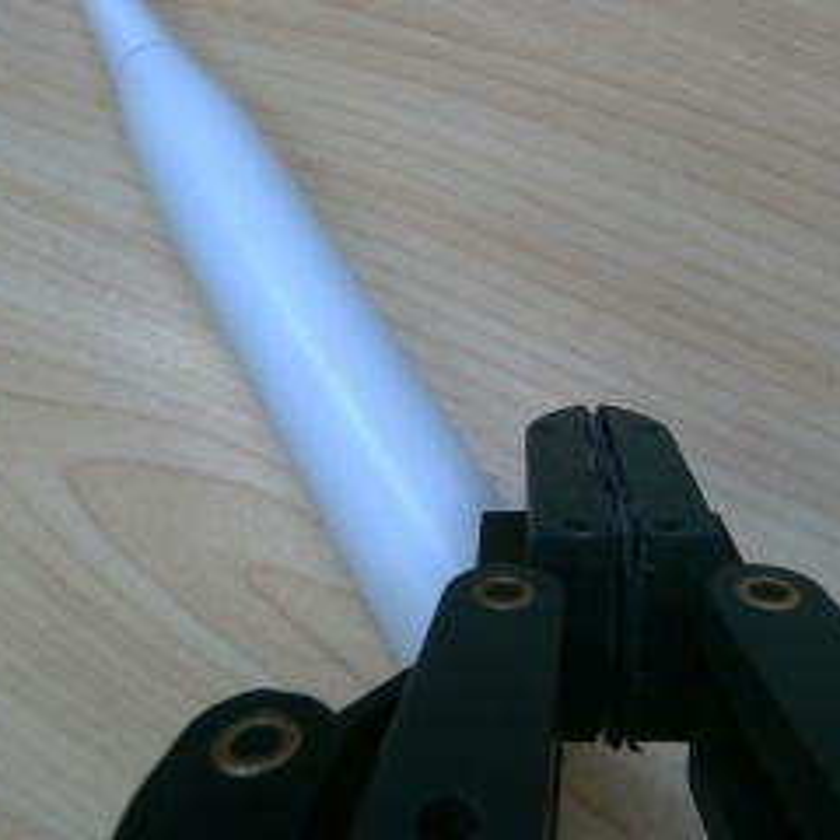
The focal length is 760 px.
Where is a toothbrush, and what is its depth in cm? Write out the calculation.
Pixel: (295, 330)
Opposite edges: (233, 339), (350, 276)
Apparent span = √((350 - 233)² + (339 - 276)²) = 133 px
Actual span ≈ 2.3 cm
Distance from the camera = focal length × actual span / apparent span = 760 × 2.3 / 133 = 13.1 cm
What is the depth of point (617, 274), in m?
0.149
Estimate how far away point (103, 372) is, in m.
0.142
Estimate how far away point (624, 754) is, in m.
0.116
